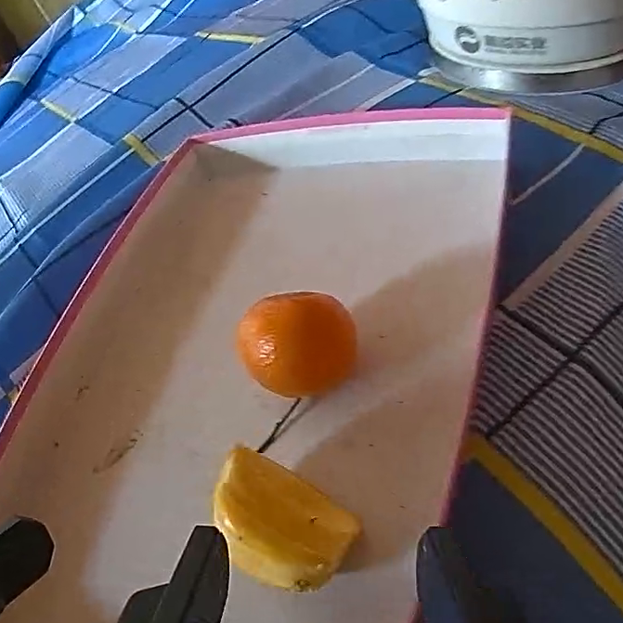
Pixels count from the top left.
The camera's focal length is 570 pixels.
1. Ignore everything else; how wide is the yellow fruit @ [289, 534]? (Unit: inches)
I'd put it at 1.7 in.
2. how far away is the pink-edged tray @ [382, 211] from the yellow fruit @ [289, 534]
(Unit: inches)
6.3 in or so.
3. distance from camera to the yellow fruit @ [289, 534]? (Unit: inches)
The yellow fruit @ [289, 534] sits about 6.3 in away.
